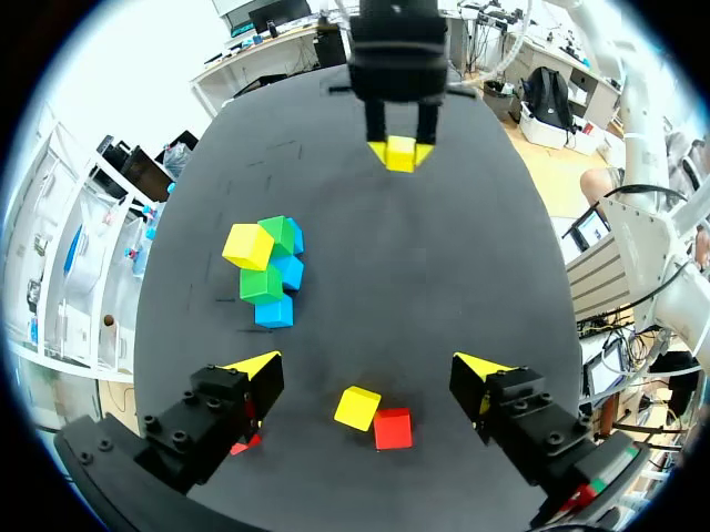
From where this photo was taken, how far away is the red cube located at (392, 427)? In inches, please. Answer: Approximately 6.3 in.
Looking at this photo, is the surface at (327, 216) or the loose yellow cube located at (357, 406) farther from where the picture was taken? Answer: That would be the surface at (327, 216).
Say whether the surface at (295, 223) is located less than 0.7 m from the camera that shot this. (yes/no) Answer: yes
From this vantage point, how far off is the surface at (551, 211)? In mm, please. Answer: I'd estimate 1023 mm.
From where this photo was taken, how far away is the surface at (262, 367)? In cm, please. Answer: Depth: 8.6 cm.
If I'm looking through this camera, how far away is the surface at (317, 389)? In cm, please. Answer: The surface at (317, 389) sits about 20.5 cm away.
